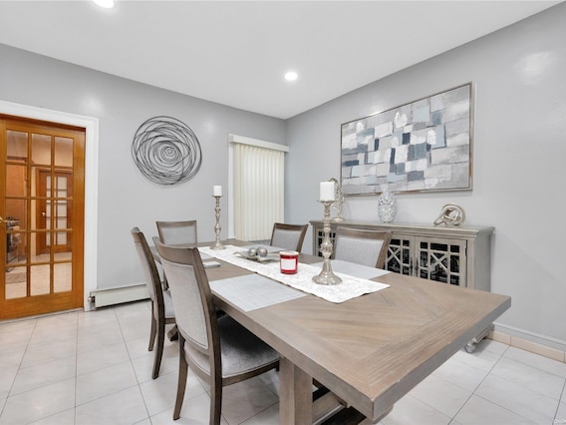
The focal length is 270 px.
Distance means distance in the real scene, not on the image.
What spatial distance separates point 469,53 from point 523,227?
156 cm

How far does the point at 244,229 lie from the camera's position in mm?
3907

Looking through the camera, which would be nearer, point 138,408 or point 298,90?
point 138,408

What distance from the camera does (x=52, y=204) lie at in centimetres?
264

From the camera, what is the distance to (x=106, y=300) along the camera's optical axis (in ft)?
9.15

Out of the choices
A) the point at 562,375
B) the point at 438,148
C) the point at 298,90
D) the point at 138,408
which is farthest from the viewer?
the point at 298,90

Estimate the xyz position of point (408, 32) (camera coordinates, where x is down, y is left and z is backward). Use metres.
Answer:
(-1.50, -1.03, -2.28)

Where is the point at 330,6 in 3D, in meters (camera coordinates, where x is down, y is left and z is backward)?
(-1.50, -0.34, -1.97)

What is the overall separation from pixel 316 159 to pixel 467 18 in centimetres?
214

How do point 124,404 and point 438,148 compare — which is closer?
point 124,404

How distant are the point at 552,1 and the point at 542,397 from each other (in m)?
2.64

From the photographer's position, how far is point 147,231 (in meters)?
3.12

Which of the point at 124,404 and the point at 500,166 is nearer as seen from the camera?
the point at 124,404

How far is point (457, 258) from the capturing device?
87.0 inches

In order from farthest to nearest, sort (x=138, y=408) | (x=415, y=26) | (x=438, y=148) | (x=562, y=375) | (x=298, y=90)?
(x=298, y=90) → (x=438, y=148) → (x=415, y=26) → (x=562, y=375) → (x=138, y=408)

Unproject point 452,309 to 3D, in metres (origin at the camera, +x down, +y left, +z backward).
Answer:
(0.38, -0.66, -1.07)

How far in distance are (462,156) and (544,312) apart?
1.36m

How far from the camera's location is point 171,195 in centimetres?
331

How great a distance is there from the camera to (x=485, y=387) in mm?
1746

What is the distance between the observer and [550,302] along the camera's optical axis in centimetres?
209

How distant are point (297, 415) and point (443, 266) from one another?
1843mm

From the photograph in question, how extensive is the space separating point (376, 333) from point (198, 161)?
319cm

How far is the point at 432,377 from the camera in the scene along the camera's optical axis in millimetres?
1843
